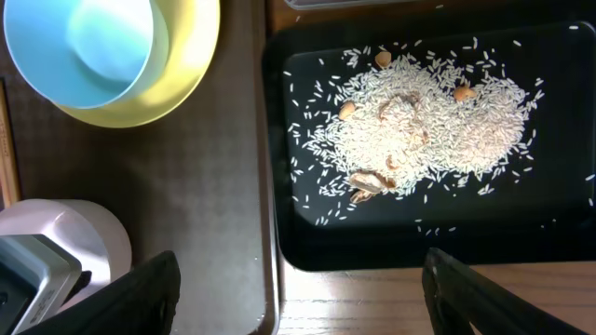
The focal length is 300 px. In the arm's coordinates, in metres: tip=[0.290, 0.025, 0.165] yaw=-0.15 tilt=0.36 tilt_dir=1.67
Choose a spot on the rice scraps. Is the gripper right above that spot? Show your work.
Rice scraps: at (428, 130)
Going straight down, the gripper lands at: (314, 189)
Gap right in the image ~ 0.094 m
Gap up in the image ~ 0.053 m
Image right, in the arm's axes = (cos(yaw), sin(yaw)) = (cos(-0.15), sin(-0.15)) = (0.989, -0.149)
Image up, in the arm's axes = (-sin(yaw), cos(yaw)) = (0.149, 0.989)
Move = gap right * image right + gap up * image up = 0.094 * (0.989, -0.149) + 0.053 * (0.149, 0.989) = (0.101, 0.038) m
New position = tip + move = (0.290, 0.025) + (0.101, 0.038) = (0.391, 0.063) m
Distance to move = sqrt(0.101**2 + 0.038**2) = 0.108 m
Lined up (within 0.02 m)? 0.108 >= 0.02, so no
